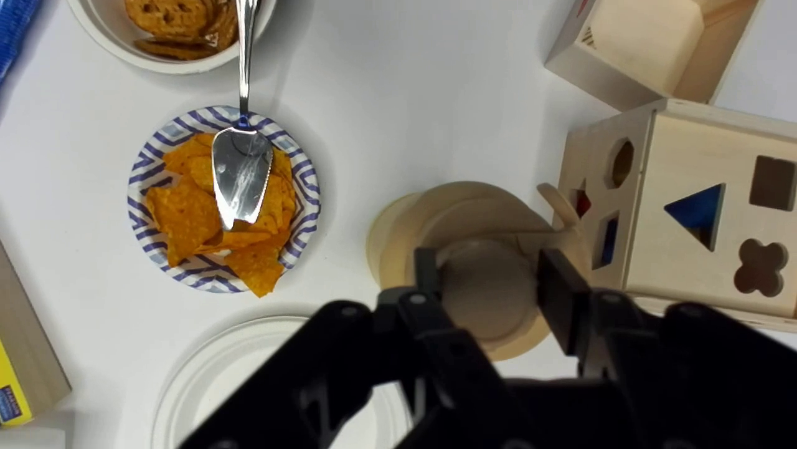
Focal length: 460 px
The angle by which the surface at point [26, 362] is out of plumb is 9°.
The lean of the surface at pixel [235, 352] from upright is 66°.
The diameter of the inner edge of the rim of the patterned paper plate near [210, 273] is 137 mm.
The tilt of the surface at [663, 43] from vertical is 89°.
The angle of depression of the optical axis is 84°.
